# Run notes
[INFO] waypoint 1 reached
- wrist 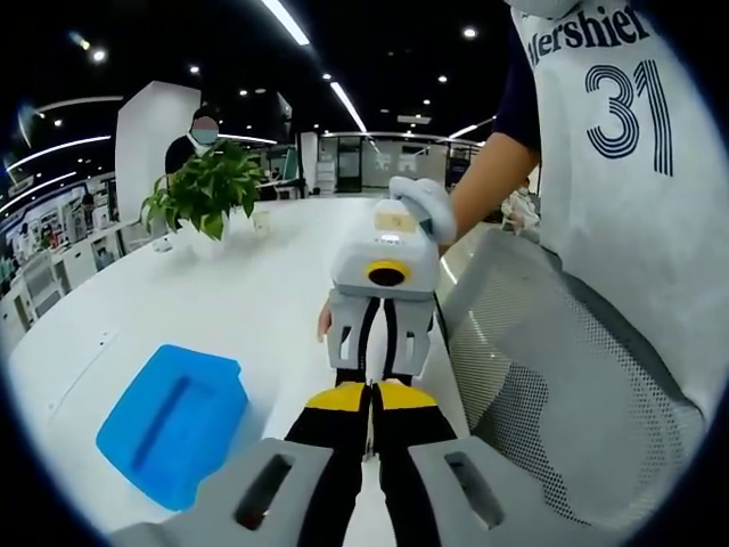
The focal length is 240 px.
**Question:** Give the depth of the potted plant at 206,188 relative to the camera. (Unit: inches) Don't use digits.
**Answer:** eighteen inches

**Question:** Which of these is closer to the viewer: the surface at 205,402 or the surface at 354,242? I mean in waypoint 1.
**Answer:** the surface at 354,242

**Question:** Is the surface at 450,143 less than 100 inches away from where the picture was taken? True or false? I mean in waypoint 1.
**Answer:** false

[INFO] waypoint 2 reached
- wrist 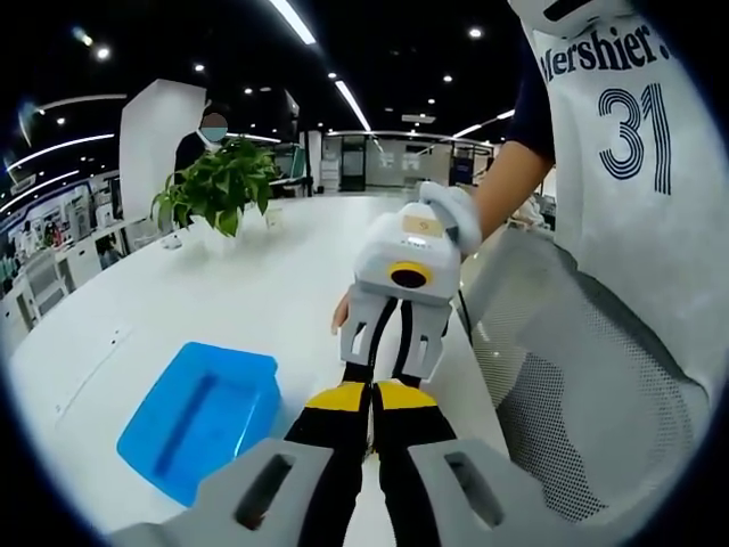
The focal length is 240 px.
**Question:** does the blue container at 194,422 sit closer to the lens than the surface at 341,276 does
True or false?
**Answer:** true

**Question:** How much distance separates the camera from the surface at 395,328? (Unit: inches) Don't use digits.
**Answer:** thirteen inches

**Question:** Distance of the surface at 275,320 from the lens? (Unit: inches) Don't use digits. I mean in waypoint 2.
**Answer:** fourteen inches

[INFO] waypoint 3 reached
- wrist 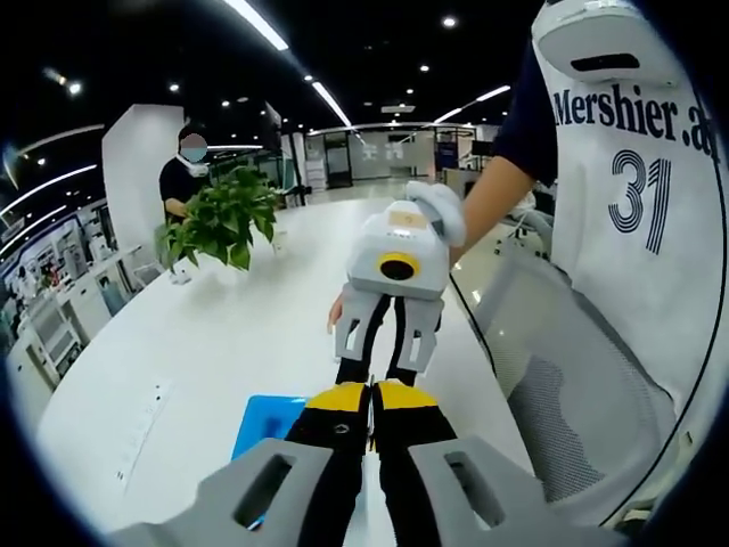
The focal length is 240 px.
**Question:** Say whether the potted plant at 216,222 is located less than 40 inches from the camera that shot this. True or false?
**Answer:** true

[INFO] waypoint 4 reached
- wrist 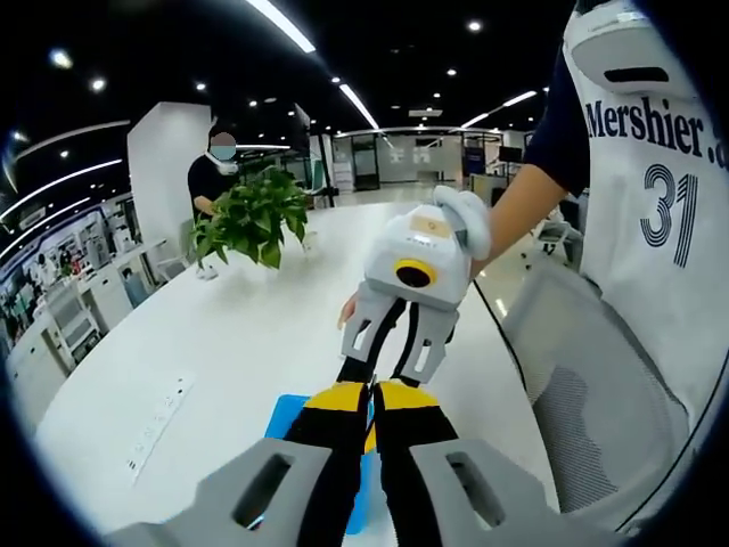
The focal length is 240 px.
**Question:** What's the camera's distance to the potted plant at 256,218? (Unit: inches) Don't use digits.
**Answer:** twenty-one inches

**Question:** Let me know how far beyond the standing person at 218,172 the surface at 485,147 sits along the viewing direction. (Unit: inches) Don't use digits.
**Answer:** one hundred forty-four inches

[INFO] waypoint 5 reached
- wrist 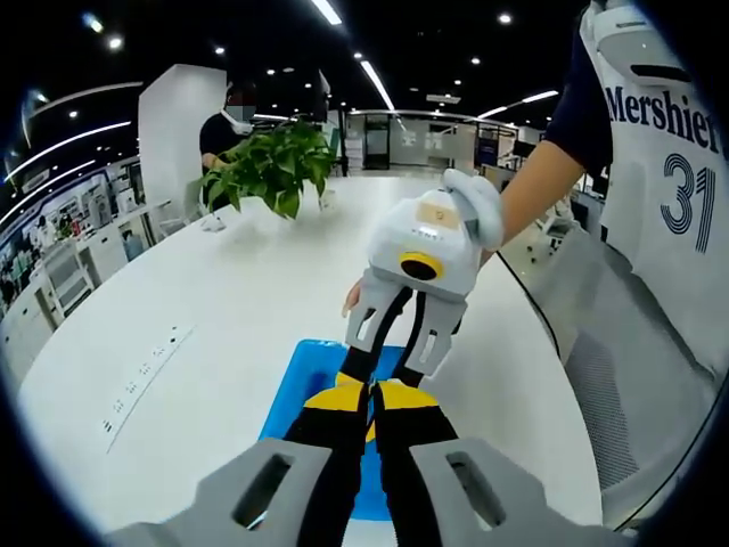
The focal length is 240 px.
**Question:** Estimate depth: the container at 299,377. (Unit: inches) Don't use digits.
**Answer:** nine inches

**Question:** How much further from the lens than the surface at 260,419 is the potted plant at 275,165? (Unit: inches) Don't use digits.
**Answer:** twelve inches

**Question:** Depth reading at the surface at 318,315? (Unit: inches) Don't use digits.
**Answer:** fourteen inches

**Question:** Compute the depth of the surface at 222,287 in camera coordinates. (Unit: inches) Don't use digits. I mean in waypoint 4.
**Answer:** twenty-eight inches

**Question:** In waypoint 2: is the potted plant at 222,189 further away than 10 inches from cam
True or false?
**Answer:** true

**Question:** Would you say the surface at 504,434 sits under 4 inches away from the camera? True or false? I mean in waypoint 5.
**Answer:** false

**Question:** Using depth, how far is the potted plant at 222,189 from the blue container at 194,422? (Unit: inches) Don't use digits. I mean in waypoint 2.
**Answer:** nineteen inches

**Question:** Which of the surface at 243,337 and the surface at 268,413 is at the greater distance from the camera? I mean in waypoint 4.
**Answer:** the surface at 243,337

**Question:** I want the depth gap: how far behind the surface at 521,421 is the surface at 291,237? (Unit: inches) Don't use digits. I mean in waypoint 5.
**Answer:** eighteen inches

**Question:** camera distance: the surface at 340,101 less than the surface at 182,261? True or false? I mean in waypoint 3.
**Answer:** false

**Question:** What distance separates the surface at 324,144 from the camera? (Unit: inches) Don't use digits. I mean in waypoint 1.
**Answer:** one hundred ninety-one inches

